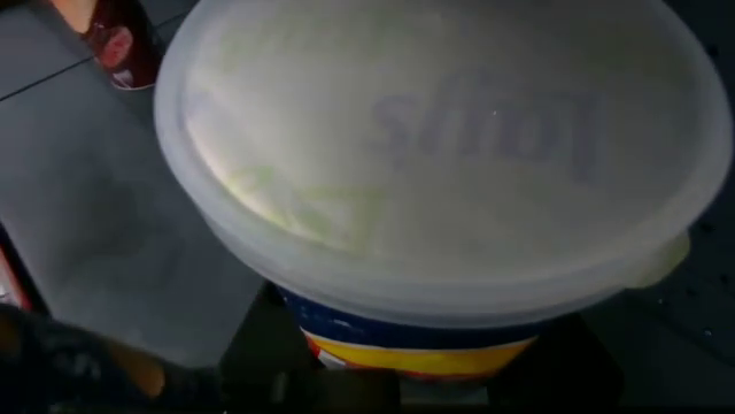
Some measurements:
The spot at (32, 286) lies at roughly 27.0 cm from the camera.
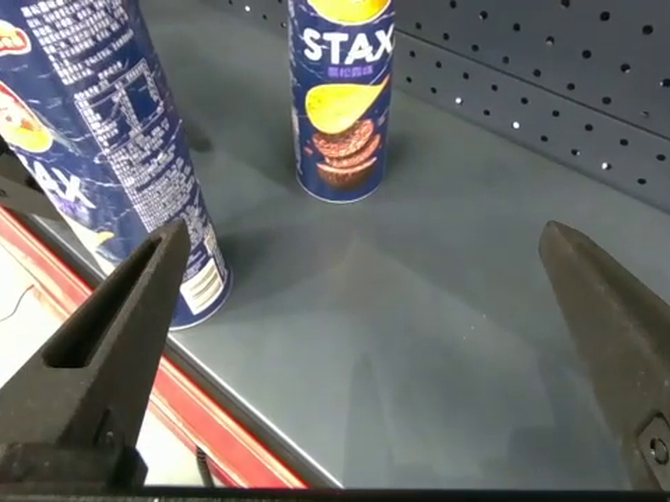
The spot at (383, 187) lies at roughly 33.7 cm from the camera.
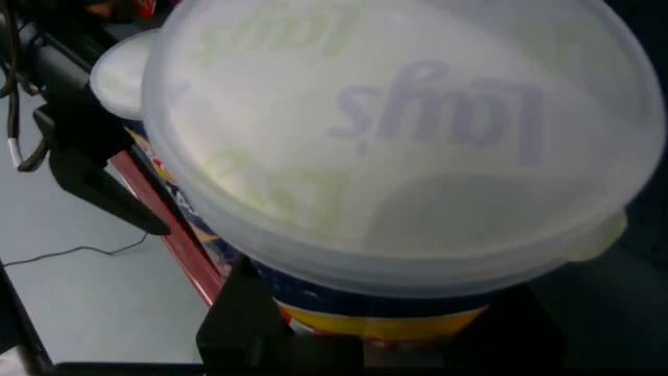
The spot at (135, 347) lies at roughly 110.6 cm from the camera.
